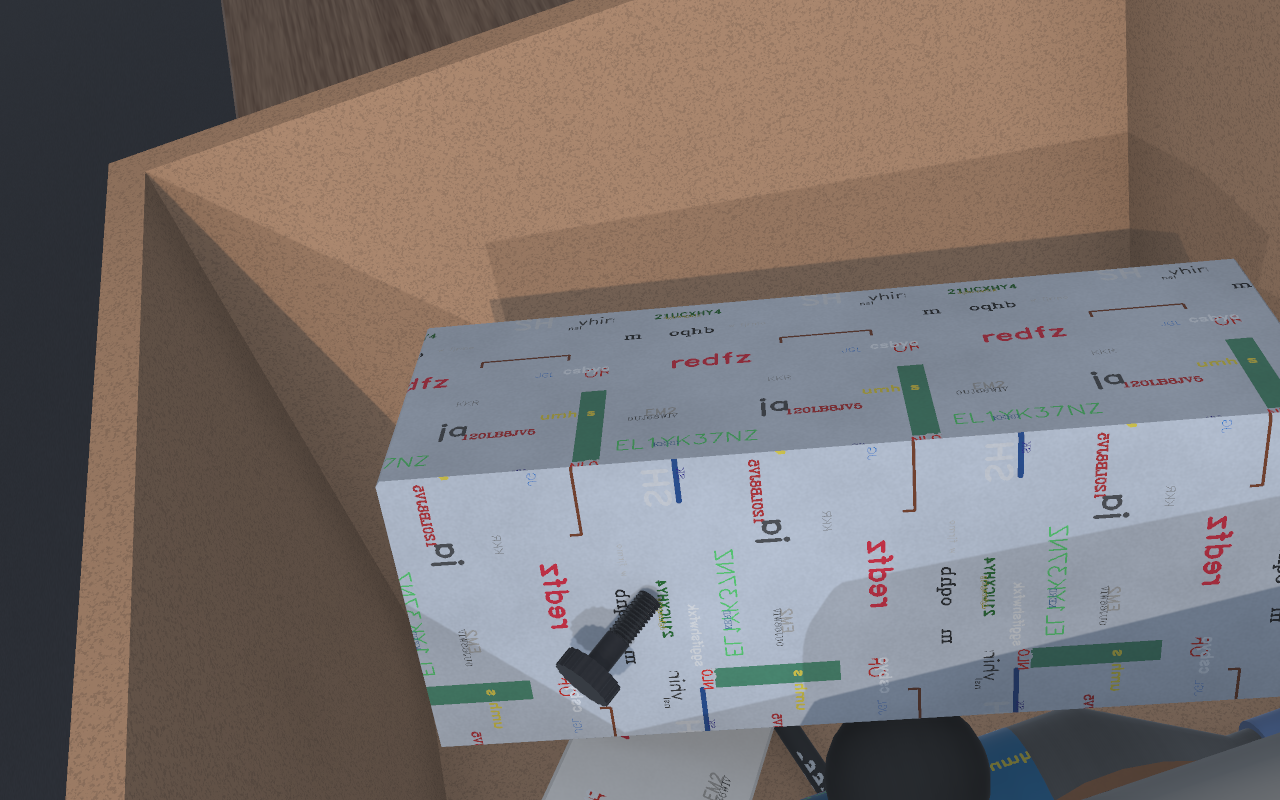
In this picture, how far from the camera is the box @ (x=847, y=505)?
a: 15.2 cm
b: 65.3 cm
c: 31.5 cm
d: 7.3 cm

c

Looking at this photo, is the surface at (x=453, y=36) or the bolt @ (x=607, y=652) farther from where the picture was taken?
a: the surface at (x=453, y=36)
b: the bolt @ (x=607, y=652)

a

How far off is the surface at (x=997, y=578) from whoever took this picture?
a: 16.8 cm
b: 32.4 cm

b

Of the two, the surface at (x=750, y=327) and the surface at (x=494, y=245), which one is farther back?
a: the surface at (x=750, y=327)
b: the surface at (x=494, y=245)

b

